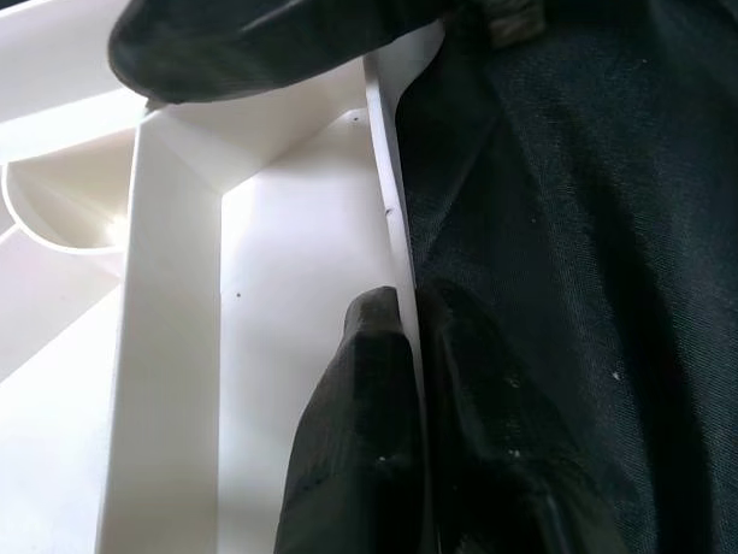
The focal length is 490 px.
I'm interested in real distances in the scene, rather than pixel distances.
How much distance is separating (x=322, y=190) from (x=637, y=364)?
0.093 m

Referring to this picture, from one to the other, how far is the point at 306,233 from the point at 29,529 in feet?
0.381

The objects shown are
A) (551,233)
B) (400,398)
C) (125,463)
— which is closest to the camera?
(400,398)

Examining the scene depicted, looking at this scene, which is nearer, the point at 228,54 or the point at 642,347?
the point at 228,54

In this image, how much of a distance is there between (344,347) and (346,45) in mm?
48

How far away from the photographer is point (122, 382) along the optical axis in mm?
92

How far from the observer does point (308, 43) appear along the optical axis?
7.4 centimetres

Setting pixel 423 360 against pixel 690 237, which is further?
pixel 690 237

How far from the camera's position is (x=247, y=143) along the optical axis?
14.2cm

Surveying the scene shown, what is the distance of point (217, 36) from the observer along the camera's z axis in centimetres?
7.1

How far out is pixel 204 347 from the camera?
0.130 meters

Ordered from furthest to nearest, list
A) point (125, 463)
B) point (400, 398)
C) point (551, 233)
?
1. point (551, 233)
2. point (125, 463)
3. point (400, 398)

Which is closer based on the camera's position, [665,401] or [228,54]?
[228,54]

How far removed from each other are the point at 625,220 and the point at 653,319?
0.075 ft

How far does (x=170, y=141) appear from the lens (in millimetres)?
129

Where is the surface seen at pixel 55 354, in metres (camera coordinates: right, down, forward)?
(-0.102, 0.025, 0.159)

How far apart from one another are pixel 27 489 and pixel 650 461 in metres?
0.168

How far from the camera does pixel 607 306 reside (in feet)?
0.367

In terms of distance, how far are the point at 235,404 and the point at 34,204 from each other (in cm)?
7.7

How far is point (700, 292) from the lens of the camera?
4.09 inches

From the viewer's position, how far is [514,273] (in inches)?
4.56

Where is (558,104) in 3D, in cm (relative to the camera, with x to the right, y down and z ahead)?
(4.7, -4.3, 12.1)

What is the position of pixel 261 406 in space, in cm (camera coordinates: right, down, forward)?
(-2.8, 3.4, 12.8)
